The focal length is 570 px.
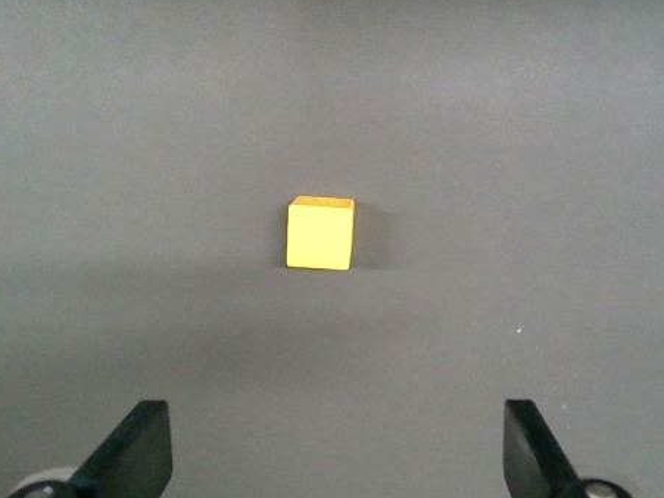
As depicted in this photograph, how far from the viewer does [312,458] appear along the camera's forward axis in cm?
54.0

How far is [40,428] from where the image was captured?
547 mm

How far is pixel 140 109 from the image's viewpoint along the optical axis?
0.48 meters

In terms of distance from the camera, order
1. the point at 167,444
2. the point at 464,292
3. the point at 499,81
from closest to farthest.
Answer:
the point at 167,444 < the point at 499,81 < the point at 464,292

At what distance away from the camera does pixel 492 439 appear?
0.53 meters

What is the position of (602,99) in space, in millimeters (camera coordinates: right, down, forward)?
(226, -125, 457)

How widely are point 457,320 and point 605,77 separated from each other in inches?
9.51

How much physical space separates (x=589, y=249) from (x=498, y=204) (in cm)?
9.1

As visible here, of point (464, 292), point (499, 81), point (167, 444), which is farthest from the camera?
point (464, 292)

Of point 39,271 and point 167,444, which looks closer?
point 167,444

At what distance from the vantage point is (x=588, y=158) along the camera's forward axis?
0.47 m

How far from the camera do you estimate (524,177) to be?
474 millimetres

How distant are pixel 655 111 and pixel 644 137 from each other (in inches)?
0.93

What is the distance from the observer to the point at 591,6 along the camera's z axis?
442 mm

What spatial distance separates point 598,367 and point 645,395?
5.3 centimetres

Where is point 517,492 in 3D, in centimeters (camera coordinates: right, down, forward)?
(4.4, 5.8, 13.6)

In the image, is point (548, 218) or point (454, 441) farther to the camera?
point (454, 441)

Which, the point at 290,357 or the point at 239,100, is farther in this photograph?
the point at 290,357

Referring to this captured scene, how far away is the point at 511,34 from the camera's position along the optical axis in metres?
0.45

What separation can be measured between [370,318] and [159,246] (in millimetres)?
194

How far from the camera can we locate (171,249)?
1.653ft

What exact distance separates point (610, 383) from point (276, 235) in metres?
0.33

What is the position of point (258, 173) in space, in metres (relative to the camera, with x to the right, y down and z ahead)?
(-0.062, -0.065, 0.486)
